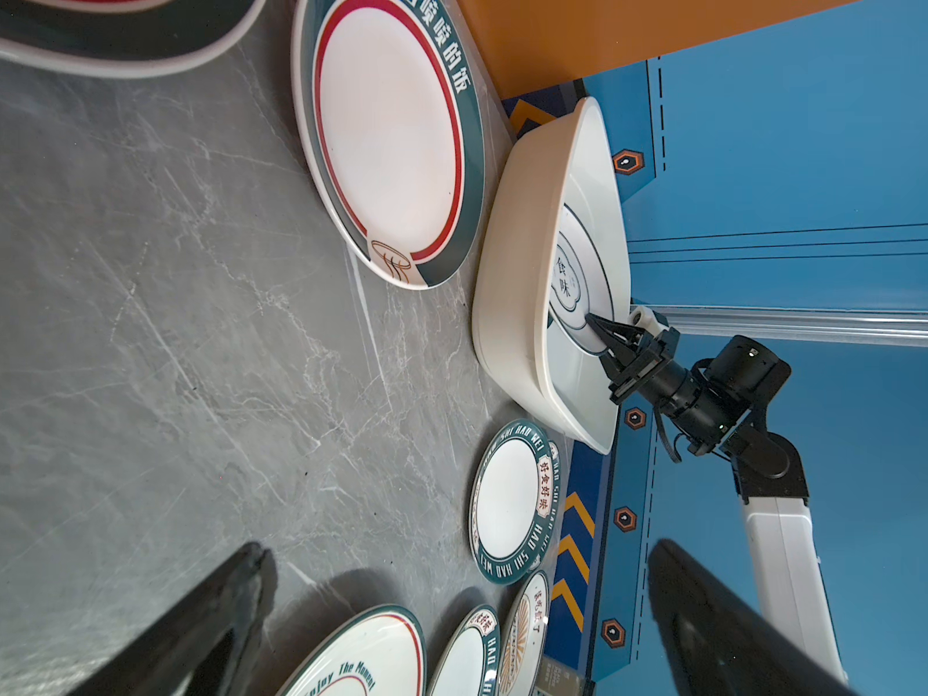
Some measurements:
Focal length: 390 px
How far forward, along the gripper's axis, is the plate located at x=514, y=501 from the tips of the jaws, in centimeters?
approximately 30.1 centimeters
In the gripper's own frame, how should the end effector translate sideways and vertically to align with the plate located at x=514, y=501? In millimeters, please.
76 millimeters to the right, then 310 millimeters down
